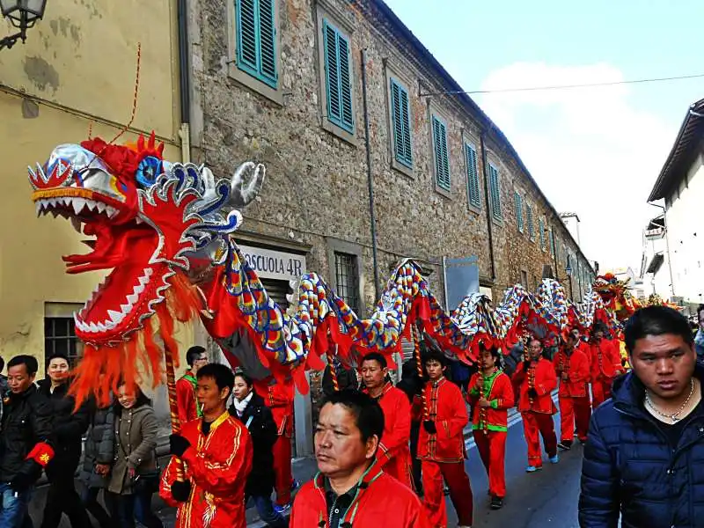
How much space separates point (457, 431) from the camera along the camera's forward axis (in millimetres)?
6082

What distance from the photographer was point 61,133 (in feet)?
21.9

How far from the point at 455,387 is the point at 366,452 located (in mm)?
3788

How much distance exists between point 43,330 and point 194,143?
118 inches

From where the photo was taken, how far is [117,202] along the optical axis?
3.23 metres

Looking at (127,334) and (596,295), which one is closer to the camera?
(127,334)

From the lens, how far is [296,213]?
10.1 m

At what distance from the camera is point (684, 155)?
26578mm

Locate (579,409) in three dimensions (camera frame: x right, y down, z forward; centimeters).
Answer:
(359, 230, 1042)

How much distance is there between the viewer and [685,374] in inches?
103

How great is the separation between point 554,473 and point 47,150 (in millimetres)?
6982

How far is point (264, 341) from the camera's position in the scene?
168 inches

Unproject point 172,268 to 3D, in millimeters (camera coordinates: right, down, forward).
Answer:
(-963, 26, 3551)

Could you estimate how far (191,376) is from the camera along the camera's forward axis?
6.59 m

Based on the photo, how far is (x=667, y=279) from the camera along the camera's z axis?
143 ft

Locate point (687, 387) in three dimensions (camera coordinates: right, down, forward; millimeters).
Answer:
(1345, 495, 2645)

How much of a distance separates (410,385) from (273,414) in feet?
5.65

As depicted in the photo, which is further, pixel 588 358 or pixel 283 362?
pixel 588 358

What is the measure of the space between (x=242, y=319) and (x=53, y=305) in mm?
3302

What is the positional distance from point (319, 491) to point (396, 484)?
30 centimetres

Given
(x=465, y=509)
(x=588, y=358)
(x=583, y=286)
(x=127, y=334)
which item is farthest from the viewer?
(x=583, y=286)

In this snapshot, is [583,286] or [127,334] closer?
[127,334]

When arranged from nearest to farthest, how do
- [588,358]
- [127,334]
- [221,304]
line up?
[127,334] → [221,304] → [588,358]
